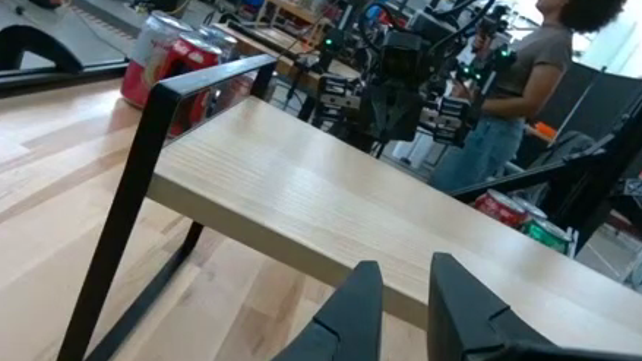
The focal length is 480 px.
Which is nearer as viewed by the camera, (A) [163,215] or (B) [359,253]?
(B) [359,253]

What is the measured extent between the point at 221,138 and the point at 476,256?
0.17 metres

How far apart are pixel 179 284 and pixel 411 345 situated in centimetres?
22.8

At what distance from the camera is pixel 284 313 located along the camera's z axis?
407 mm

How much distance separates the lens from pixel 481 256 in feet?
0.99

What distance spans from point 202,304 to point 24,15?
4094 millimetres

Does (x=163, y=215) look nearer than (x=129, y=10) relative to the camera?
Yes

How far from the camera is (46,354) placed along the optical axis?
27.2 centimetres

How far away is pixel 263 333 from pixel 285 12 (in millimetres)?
2301

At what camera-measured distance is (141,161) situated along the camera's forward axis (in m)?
0.20

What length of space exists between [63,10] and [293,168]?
15.237 ft

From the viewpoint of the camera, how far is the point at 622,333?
293 millimetres

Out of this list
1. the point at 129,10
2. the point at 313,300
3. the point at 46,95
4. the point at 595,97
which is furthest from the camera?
the point at 129,10

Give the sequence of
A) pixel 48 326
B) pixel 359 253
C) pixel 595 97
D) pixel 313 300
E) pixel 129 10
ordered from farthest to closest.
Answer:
pixel 129 10 > pixel 595 97 > pixel 313 300 > pixel 48 326 > pixel 359 253

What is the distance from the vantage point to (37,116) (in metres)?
0.52

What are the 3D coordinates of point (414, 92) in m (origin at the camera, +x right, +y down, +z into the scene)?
(0.114, -0.106, 0.574)

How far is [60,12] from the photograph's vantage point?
4.04m

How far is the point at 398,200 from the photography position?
325 mm

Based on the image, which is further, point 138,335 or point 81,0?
point 81,0

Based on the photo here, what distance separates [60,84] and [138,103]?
0.09 meters

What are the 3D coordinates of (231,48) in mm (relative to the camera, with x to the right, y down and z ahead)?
(-119, -176, 648)

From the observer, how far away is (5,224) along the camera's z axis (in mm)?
352

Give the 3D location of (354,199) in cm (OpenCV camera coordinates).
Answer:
(2.1, 1.2, 28.7)
